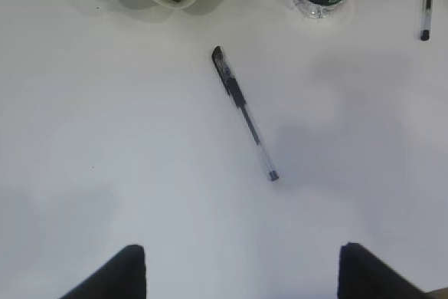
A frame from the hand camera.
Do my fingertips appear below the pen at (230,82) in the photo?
Yes.

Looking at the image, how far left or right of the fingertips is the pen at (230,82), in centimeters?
Measured left/right from the fingertips, the pen at (230,82) sits 1.1cm left.

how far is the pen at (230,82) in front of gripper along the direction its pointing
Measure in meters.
The forward distance from the fingertips along the tool axis to the pen at (230,82) is 0.289m.

